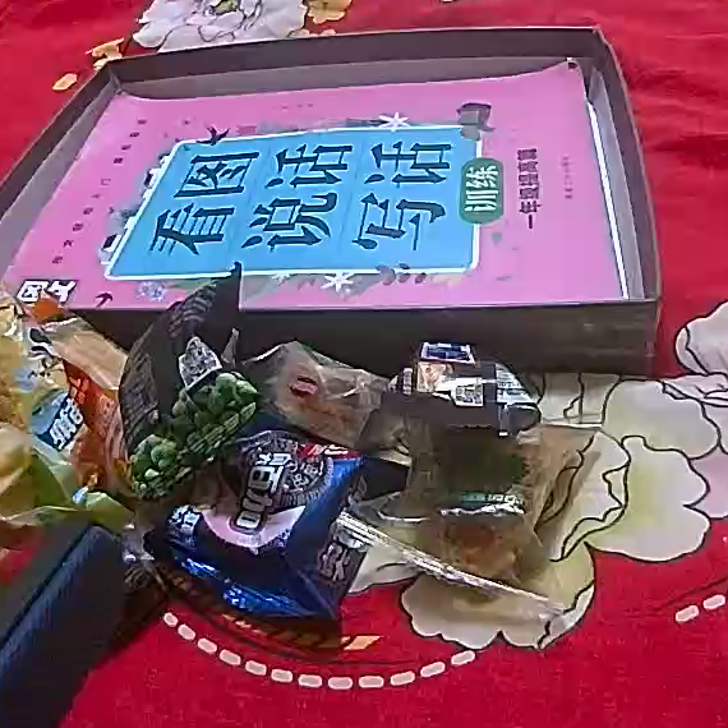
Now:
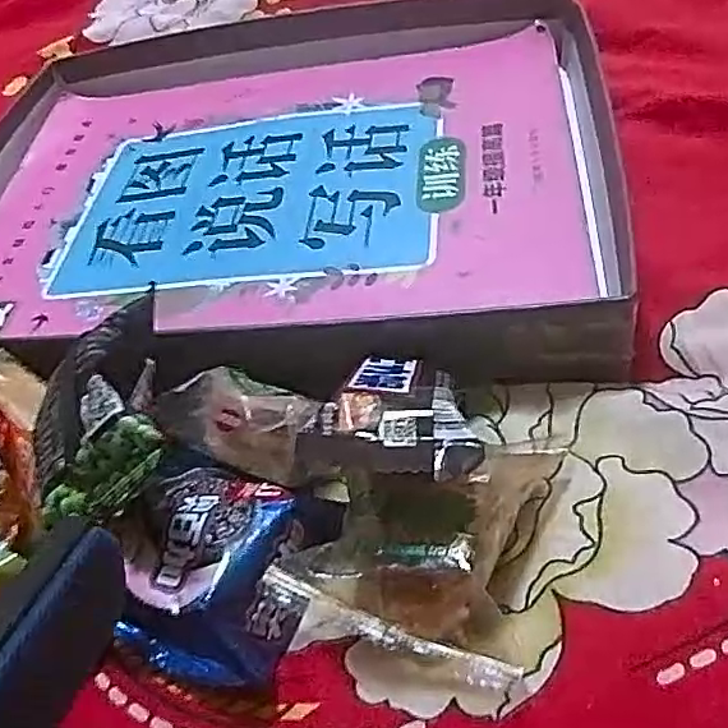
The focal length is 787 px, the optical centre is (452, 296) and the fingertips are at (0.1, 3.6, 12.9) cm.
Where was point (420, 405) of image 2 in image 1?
[484, 374]
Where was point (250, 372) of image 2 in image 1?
[318, 348]
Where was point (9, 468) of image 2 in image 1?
[89, 423]
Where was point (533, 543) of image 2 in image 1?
[567, 504]
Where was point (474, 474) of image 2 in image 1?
[527, 435]
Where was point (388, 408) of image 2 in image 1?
[458, 375]
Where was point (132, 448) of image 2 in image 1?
[228, 401]
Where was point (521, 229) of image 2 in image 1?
[554, 242]
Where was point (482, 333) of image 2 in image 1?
[525, 326]
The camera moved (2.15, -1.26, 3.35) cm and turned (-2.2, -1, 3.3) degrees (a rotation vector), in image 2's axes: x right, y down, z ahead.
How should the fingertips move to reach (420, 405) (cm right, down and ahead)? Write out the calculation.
Same point in image 1: (484, 374)
Lens distortion: small
Corrected for the turn = (484, 374) rotated by (2.2, 1, -3.3) degrees = (501, 341)
Disparity in x = 501 - 420 = 81 px
Pixels from centre = 501 - 452 = 49 px
Depth = (focal length * move right - pixels from centre * move ahead) / disparity = (787 * 2.15 - 49 * 3.35) / 81 = (1692.05 - 164.15) / 81 = 1527.9 / 81 = 18.9 cm
Right of the camera = (x - centre x) * depth / focal length = (420 - 452) * 18.9 / 787 = -0.8 cm
Down from the camera = (y - centre y) * depth / focal length = (405 - 296) * 18.9 / 787 = 2.6 cm
From the fingertips = (right, down, depth) - fingertips = (-0.8, 2.6, 18.9) - (0.1, 3.6, 12.9) = (-0.9, -1.0, 6.0) cm
If I closed now, would that point be between the fingertips? no
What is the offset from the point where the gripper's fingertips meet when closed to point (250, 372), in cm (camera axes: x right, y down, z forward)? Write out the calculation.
Same point in image 1: (318, 348)
Lens distortion: small
Corrected for the turn = (318, 348) rotated by (2.2, 1, -3.3) degrees = (335, 325)
Disparity in x = 335 - 250 = 85 px
Pixels from centre = 335 - 452 = -117 px
Depth = (focal length * move right - pixels from centre * move ahead) / disparity = (787 * 2.15 - (-117) * 3.35) / 85 = (1692.05 - (-391.95)) / 85 = 2084 / 85 = 24.5 cm
Right of the camera = (x - centre x) * depth / focal length = (250 - 452) * 24.5 / 787 = -6.3 cm
Down from the camera = (y - centre y) * depth / focal length = (372 - 296) * 24.5 / 787 = 2.4 cm
From the fingertips = (right, down, depth) - fingertips = (-6.3, 2.4, 24.5) - (0.1, 3.6, 12.9) = (-6.4, -1.2, 11.6) cm
If I closed now, would that point be between the fingertips? no
